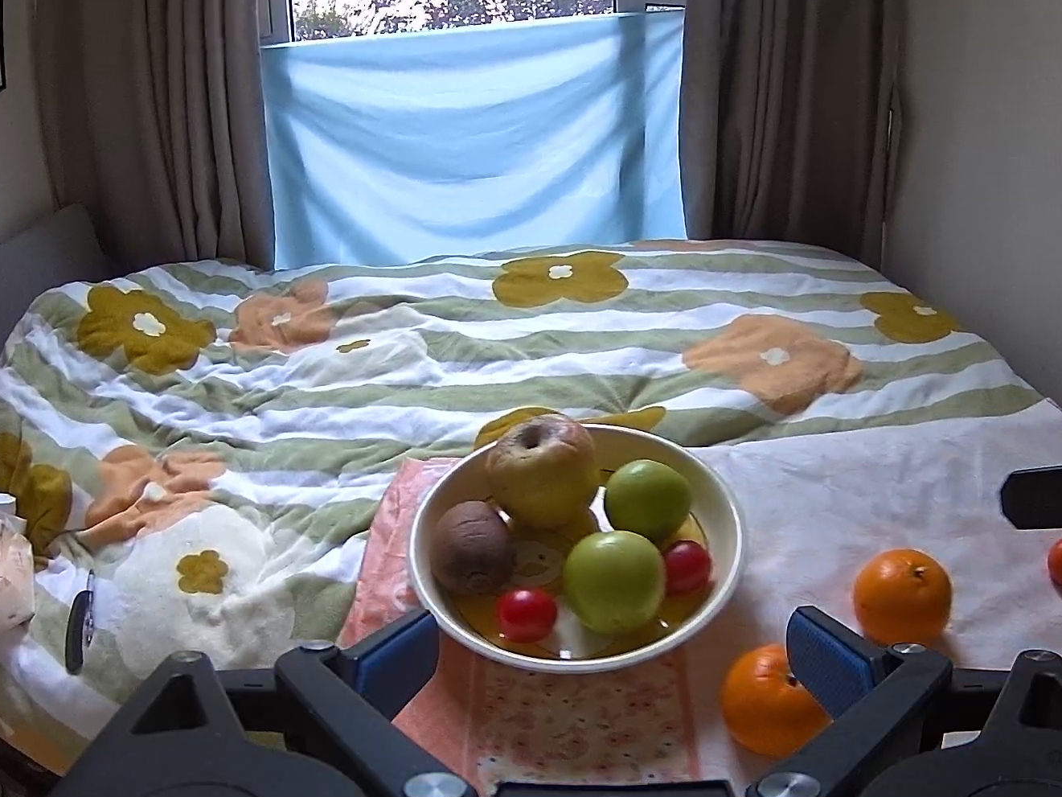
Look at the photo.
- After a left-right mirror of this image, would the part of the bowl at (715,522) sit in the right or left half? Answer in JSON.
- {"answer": "left"}
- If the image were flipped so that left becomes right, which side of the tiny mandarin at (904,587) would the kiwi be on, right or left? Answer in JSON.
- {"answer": "right"}
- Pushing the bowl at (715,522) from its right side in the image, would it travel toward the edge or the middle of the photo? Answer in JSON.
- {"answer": "the middle"}
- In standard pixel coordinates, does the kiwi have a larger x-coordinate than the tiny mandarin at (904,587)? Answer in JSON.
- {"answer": "no"}
